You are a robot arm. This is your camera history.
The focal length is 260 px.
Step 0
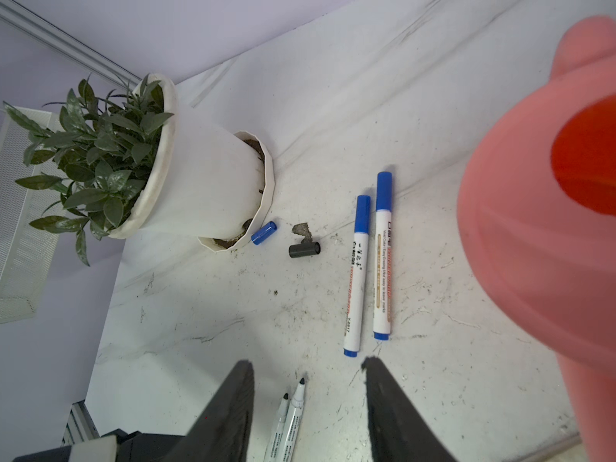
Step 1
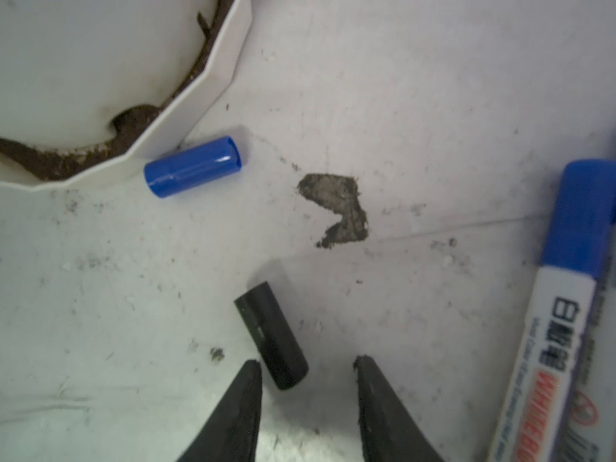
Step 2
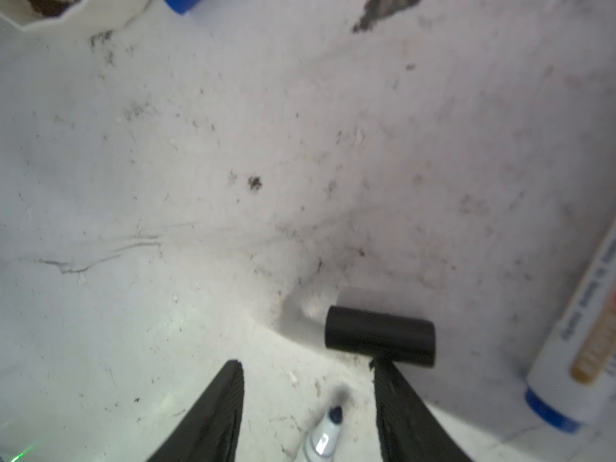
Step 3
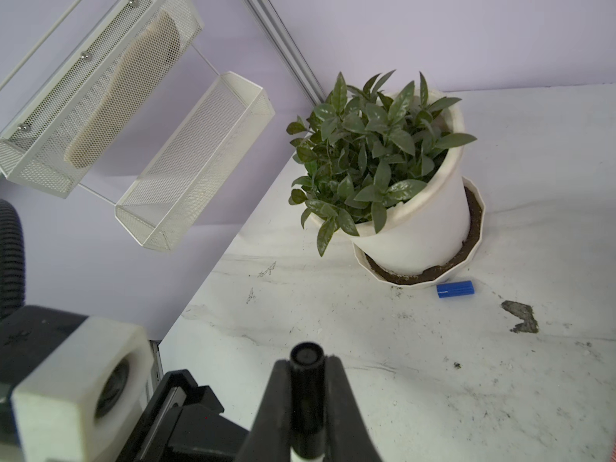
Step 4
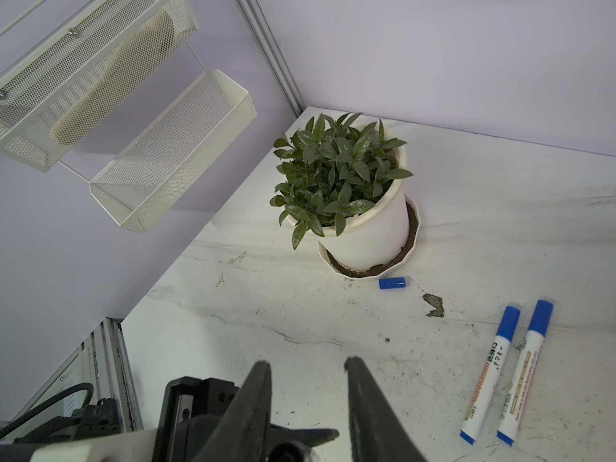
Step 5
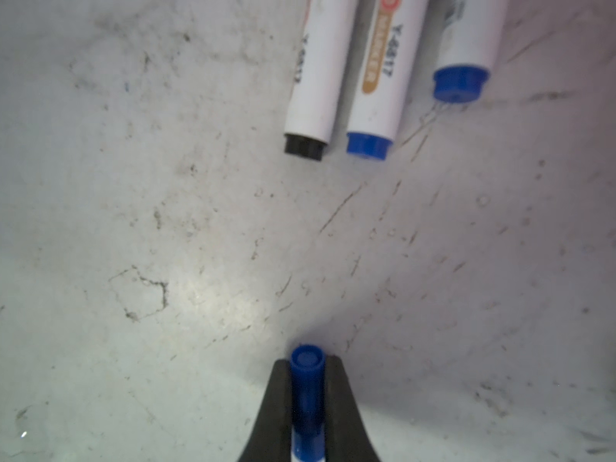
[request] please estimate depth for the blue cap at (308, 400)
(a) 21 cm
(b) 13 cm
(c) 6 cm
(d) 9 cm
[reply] (d)
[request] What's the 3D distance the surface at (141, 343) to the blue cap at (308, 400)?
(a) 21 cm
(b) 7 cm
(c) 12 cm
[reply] (b)
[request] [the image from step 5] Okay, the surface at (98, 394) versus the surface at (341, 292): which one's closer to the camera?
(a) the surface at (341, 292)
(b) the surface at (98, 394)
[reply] (a)
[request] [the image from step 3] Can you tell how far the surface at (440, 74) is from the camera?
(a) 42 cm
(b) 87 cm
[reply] (a)
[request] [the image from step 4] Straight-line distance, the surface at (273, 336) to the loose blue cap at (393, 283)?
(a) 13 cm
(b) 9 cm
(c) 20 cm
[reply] (c)
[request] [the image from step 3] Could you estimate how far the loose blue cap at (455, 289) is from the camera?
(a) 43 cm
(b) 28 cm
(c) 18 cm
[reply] (b)
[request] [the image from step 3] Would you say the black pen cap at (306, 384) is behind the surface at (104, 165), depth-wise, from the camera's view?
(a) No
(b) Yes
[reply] (a)
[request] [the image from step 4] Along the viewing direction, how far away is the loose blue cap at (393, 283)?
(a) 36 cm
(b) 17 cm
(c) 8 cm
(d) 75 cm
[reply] (a)
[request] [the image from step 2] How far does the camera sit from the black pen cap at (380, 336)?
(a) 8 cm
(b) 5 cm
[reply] (a)
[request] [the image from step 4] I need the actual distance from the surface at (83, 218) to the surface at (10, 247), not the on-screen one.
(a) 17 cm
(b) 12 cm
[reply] (b)
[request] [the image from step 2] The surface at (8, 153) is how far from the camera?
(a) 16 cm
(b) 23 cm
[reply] (a)
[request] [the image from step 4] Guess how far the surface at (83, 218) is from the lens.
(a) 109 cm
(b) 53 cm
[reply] (b)
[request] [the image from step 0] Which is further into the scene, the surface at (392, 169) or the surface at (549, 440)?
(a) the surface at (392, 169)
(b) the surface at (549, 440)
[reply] (a)
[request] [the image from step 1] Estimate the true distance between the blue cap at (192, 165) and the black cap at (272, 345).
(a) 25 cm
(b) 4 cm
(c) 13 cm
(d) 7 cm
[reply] (d)
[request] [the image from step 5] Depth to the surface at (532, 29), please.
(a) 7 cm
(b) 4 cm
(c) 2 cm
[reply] (a)
